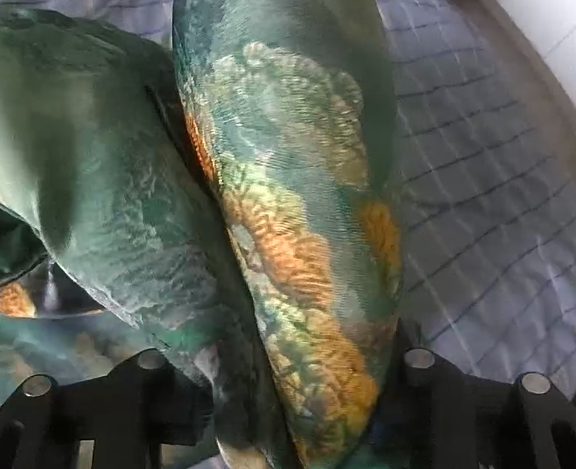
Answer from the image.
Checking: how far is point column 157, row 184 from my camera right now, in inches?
3.5
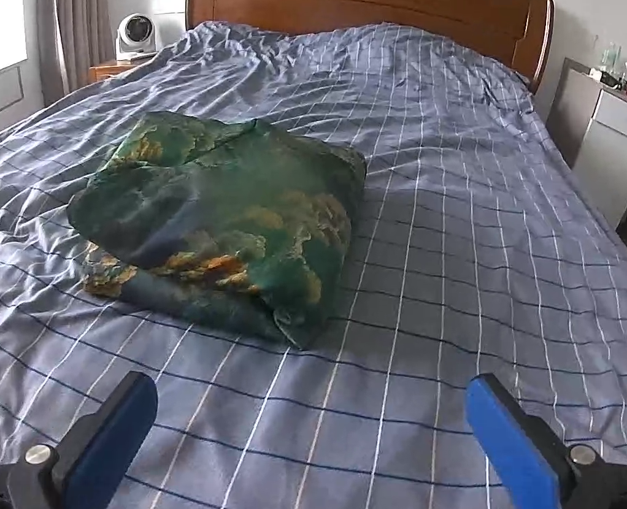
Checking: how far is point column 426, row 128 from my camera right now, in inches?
34.8
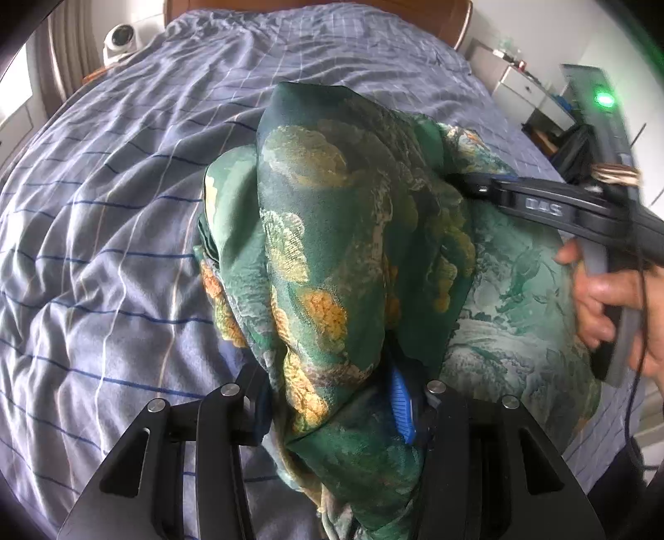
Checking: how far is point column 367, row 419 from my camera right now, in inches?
3.4
